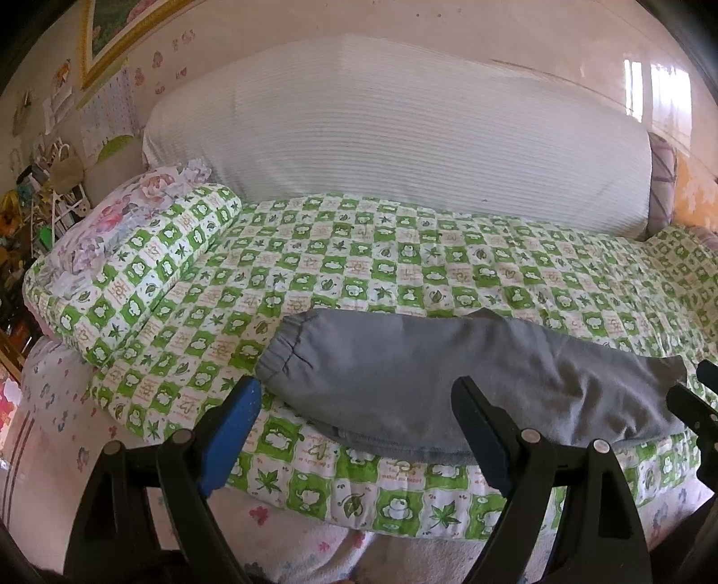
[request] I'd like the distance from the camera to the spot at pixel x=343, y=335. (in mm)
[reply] 292mm
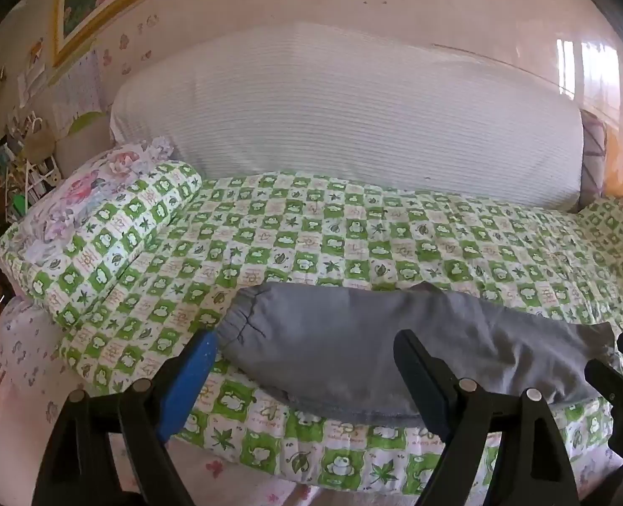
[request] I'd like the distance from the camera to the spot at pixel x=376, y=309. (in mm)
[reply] 296mm
